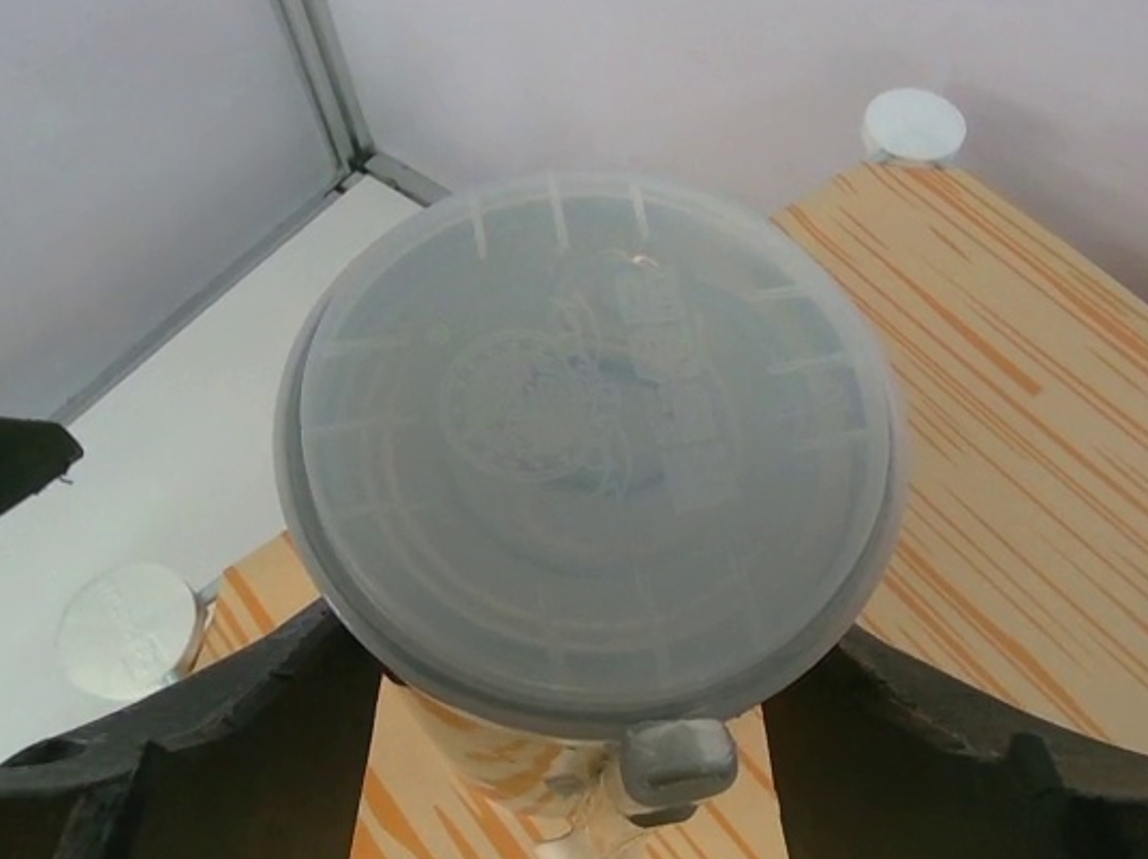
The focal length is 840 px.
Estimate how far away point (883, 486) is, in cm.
8.8
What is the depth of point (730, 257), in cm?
9.5
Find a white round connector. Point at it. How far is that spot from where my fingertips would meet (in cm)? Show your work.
Where the fingertips would meet: pixel (571, 592), depth ≈ 14.9 cm
White round connector: pixel (913, 125), depth ≈ 29.7 cm
Ahead = object depth − fingertip depth = 29.7 − 14.9 = 14.8 cm
Right of the fingertips ≈ 12.1 cm
Down from the fingertips ≈ -15.0 cm
Total distance = √(ahead² + right² + down²) = √(14.8² + 12.1² + (-15.0)²) = 24.3 cm
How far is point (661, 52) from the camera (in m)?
0.475
